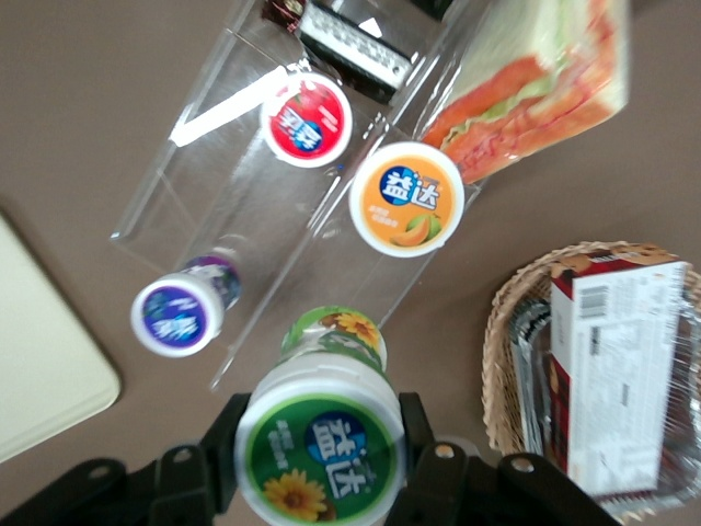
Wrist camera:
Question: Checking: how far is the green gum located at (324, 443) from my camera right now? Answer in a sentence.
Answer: The depth is 12.4 centimetres.

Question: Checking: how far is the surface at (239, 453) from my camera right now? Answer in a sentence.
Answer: The depth is 12.4 centimetres.

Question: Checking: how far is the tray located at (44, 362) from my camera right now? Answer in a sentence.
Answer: The depth is 47.0 centimetres.

